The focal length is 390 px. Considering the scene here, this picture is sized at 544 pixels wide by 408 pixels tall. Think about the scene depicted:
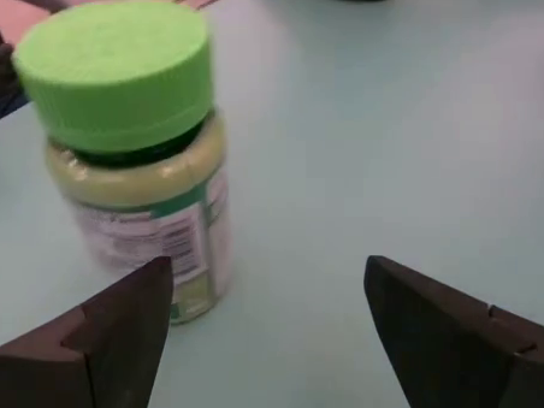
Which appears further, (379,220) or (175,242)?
(379,220)

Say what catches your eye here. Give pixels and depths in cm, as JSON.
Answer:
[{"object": "green-capped green medicine bottle", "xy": [132, 154], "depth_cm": 8.4}]

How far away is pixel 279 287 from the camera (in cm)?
14.9

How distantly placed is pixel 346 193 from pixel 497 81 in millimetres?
144

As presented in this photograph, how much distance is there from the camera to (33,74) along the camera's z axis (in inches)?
2.77

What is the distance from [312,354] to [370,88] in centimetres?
17.3

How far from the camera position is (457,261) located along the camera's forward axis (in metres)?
0.161

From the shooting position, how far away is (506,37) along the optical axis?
0.957 ft

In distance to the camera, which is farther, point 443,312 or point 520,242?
point 520,242

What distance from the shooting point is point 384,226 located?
0.172 metres

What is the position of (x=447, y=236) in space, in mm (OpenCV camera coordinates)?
(72, 14, 169)

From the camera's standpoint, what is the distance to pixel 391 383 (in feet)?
0.419

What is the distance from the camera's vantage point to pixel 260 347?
0.133 metres

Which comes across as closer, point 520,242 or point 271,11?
point 520,242

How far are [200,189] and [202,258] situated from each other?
2.7cm

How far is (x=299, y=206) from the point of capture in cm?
17.8

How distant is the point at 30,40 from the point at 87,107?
0.027m

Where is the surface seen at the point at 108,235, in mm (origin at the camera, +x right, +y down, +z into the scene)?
(-42, 8, 95)
